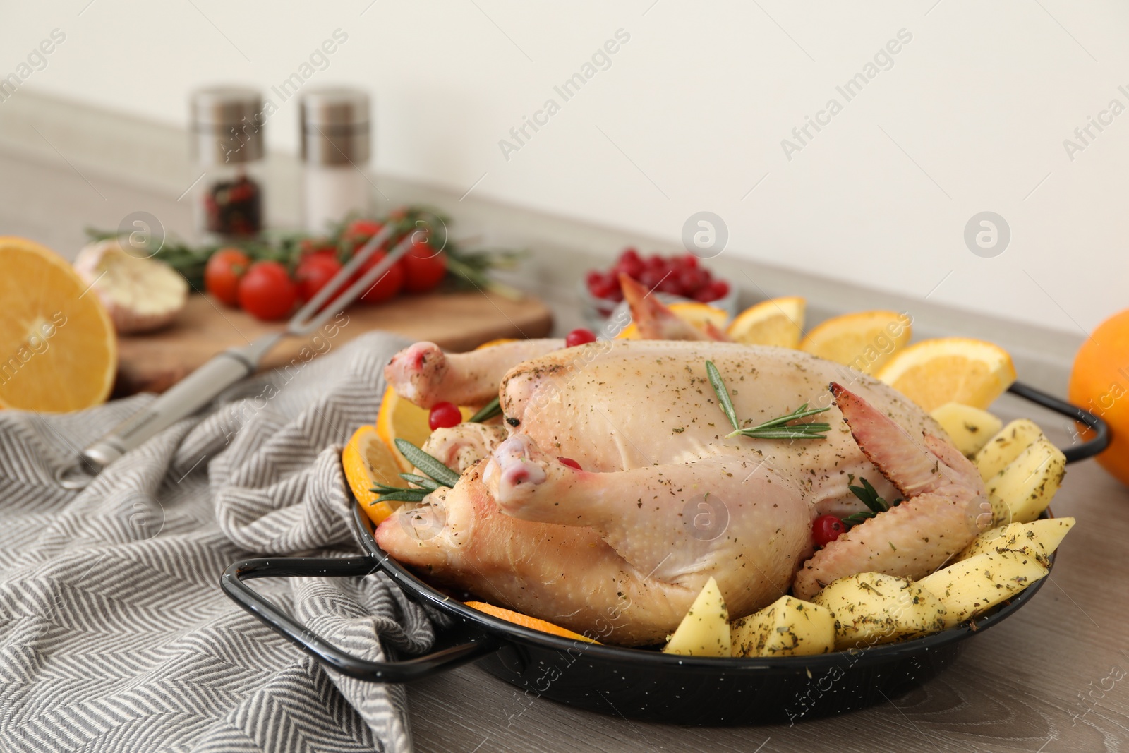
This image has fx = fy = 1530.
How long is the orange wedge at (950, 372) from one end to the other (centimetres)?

6.6

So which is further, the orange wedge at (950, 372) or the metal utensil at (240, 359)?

metal utensil

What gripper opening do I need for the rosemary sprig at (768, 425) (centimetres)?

2.3

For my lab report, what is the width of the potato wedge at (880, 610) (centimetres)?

2.6

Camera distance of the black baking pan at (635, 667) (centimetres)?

54.4

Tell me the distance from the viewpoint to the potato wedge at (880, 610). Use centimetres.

55.9

